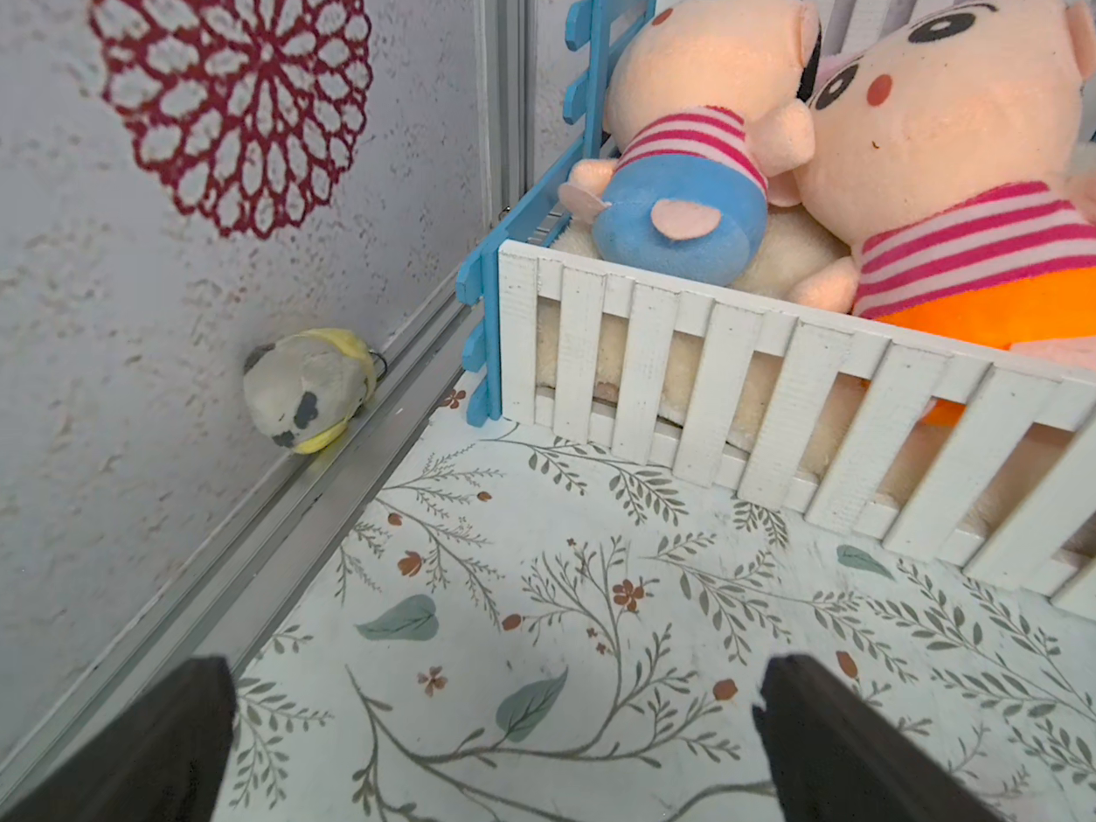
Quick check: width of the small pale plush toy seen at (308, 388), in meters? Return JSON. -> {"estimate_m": 0.061}
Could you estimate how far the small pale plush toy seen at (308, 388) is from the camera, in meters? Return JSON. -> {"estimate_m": 0.317}
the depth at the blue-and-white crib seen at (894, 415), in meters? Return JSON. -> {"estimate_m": 0.229}
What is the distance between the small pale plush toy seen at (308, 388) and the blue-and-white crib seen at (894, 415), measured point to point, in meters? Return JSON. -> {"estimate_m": 0.274}
